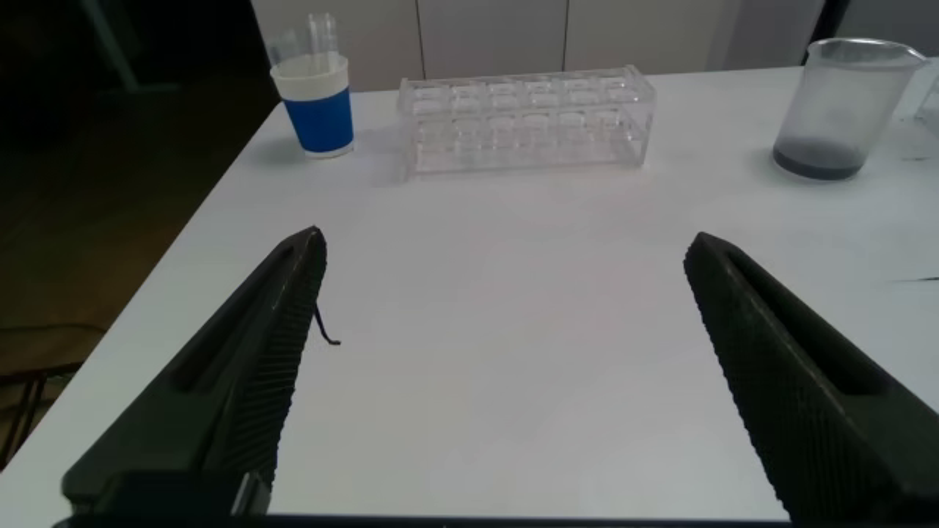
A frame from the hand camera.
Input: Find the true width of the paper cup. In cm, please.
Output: 6.4 cm
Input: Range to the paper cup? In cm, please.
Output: 46.4 cm
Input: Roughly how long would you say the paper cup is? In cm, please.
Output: 10.4 cm
